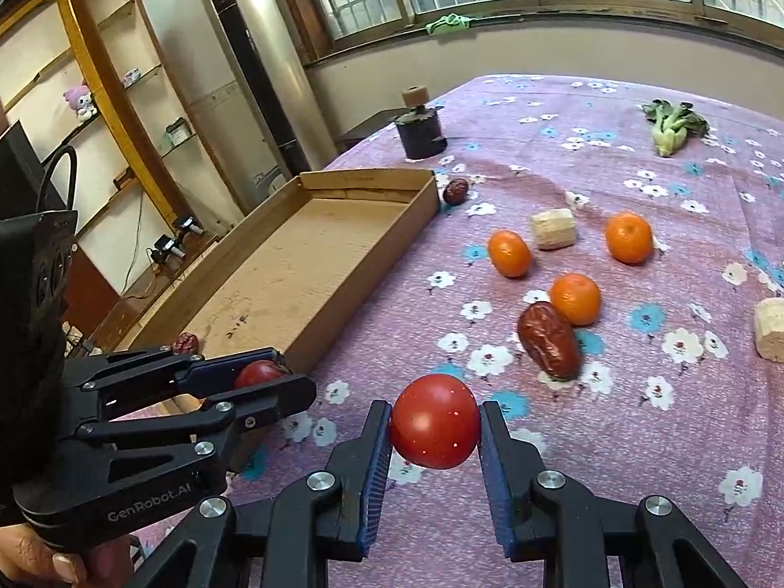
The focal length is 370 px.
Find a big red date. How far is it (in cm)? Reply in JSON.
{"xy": [546, 335], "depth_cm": 19.3}
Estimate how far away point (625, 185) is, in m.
0.303
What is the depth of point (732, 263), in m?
0.206
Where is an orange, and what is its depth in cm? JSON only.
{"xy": [575, 296], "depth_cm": 20.5}
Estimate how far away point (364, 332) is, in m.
0.261
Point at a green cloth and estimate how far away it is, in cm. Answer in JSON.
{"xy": [450, 22], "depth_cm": 110.6}
